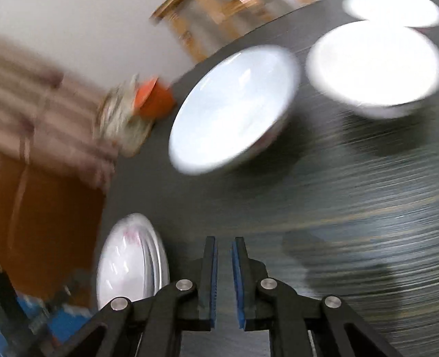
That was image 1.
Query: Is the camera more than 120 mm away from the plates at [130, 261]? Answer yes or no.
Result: yes
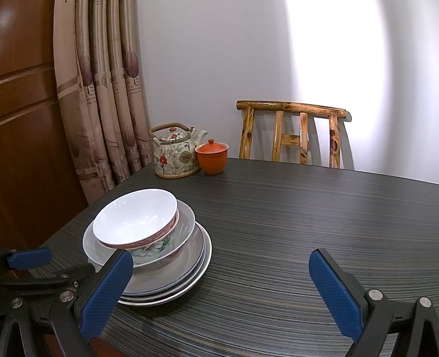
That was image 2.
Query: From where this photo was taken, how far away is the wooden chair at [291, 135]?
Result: about 711 mm
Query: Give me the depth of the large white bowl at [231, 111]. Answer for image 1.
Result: about 242 mm
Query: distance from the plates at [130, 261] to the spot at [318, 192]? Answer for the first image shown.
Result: about 268 mm
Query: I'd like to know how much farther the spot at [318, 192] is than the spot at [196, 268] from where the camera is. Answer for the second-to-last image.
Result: about 70 mm
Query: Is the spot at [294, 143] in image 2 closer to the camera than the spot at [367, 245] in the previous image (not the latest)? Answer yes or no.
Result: no
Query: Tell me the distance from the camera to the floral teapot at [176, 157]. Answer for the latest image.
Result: about 535 mm
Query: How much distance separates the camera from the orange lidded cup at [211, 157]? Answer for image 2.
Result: about 526 mm
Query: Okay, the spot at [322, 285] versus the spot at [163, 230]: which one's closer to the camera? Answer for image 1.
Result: the spot at [322, 285]
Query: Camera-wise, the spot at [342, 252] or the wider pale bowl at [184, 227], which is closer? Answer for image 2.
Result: the wider pale bowl at [184, 227]
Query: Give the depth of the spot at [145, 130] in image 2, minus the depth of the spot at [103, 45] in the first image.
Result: 423 mm
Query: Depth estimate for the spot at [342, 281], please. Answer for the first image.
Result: about 120 mm
